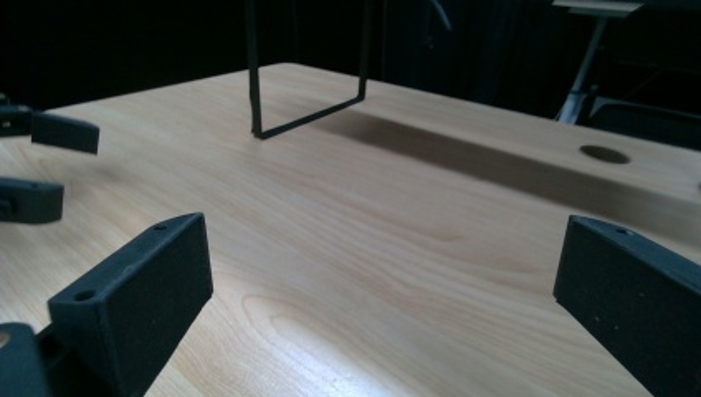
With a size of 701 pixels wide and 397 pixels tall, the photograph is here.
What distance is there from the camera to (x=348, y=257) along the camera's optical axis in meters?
0.28

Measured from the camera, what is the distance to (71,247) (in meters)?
0.27

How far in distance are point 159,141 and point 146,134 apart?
0.098 ft

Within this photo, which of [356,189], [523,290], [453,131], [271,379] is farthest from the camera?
[453,131]

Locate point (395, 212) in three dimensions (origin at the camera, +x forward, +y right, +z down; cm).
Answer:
(33.4, 4.3, 1.3)

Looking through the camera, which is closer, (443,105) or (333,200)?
(333,200)

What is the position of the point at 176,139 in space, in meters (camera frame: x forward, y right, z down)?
(0.446, -0.216, -0.073)

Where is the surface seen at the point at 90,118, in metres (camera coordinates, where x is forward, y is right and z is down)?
(0.494, -0.360, -0.111)

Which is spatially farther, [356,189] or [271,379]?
[356,189]

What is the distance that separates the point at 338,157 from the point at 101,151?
270mm

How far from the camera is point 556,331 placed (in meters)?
0.23

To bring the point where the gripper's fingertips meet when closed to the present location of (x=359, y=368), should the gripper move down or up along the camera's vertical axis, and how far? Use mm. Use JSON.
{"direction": "down", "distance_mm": 88}

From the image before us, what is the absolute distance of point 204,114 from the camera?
527 millimetres

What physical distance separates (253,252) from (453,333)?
0.15m

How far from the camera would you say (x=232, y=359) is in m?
0.20

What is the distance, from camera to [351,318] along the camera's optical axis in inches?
8.97

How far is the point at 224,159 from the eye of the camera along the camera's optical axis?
0.41 m

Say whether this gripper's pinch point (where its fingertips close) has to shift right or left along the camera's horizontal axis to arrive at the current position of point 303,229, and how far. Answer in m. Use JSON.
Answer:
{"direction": "left", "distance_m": 0.048}

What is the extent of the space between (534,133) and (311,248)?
42.5 cm

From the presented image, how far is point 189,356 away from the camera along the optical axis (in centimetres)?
19.9

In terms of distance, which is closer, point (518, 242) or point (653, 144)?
point (518, 242)

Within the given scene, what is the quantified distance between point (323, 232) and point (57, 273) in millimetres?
189

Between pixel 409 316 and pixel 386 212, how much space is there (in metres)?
0.12

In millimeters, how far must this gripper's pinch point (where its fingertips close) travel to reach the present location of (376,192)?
252

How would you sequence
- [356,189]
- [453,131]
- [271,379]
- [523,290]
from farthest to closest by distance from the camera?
[453,131]
[356,189]
[523,290]
[271,379]

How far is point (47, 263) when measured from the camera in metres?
0.25

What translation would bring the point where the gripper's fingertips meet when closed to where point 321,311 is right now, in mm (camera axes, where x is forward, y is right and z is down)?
(118, -27, 66)
